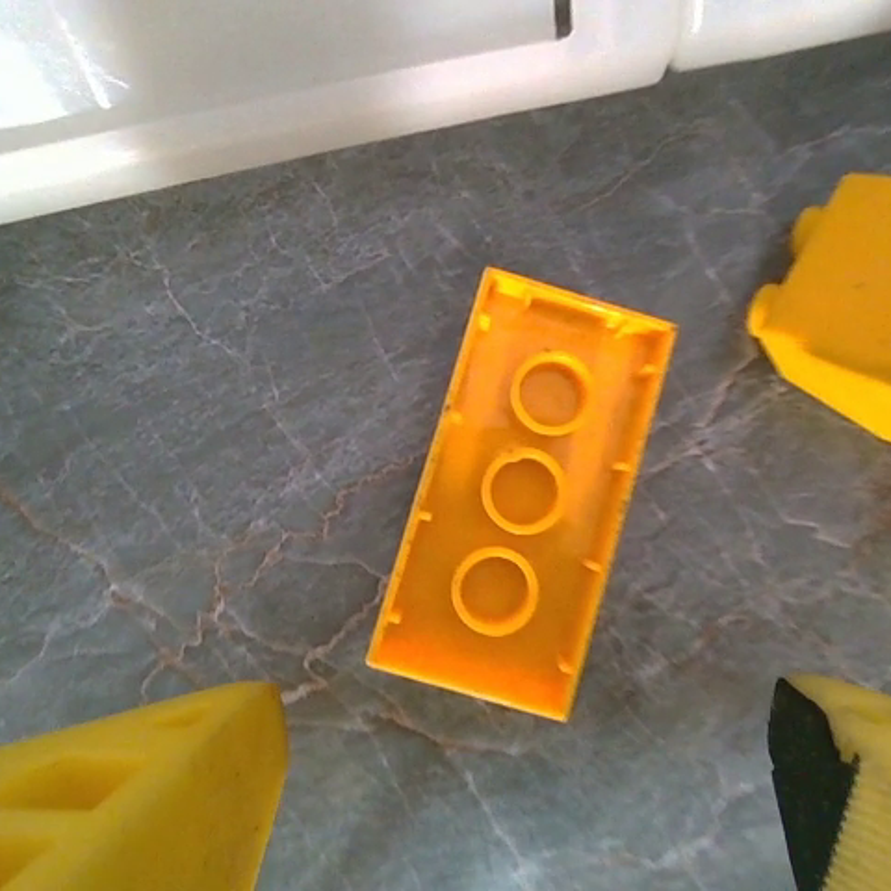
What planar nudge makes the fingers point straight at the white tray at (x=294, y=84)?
Left 2.9 centimetres, then up 7.3 centimetres.
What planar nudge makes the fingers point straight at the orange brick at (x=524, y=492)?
Right 0.1 centimetres, then up 1.6 centimetres.
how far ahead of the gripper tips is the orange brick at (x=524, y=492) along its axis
Roughly 3.1 centimetres.
